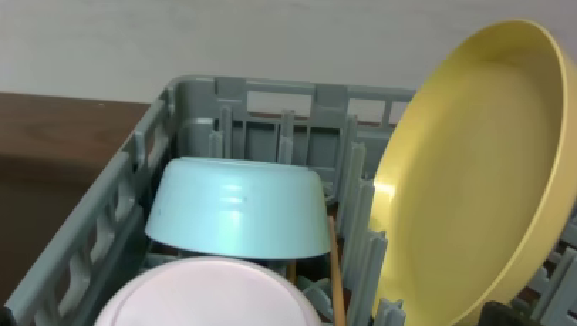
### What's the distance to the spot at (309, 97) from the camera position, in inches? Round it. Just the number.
17

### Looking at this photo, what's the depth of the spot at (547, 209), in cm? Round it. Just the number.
19

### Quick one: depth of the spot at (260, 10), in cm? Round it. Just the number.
56

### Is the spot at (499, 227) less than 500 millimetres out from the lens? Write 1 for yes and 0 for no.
1

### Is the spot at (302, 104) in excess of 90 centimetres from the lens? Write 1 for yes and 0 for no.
0

